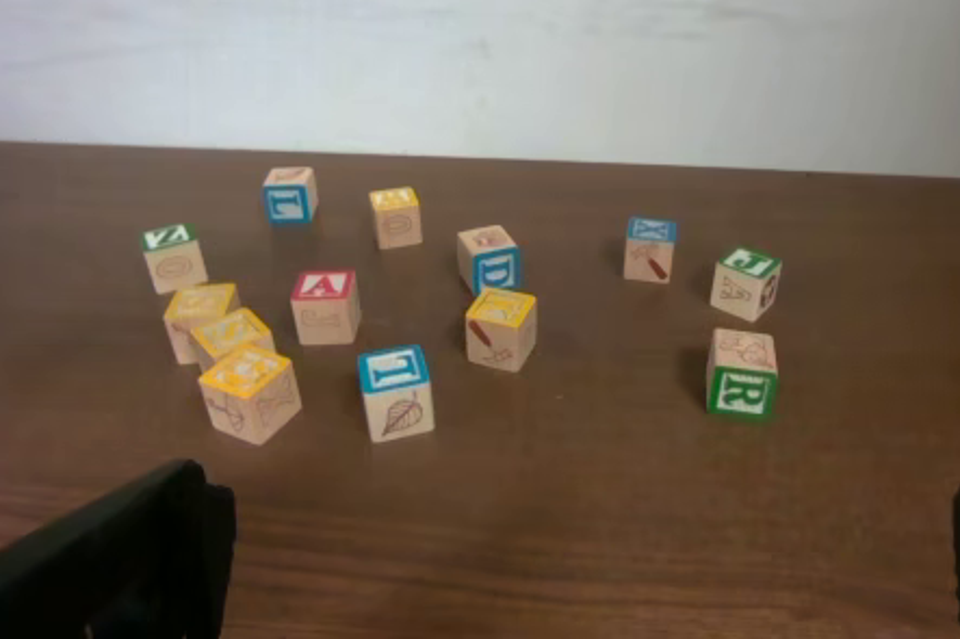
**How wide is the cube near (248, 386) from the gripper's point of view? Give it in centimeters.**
4.6

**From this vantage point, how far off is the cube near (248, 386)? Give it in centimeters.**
31.9

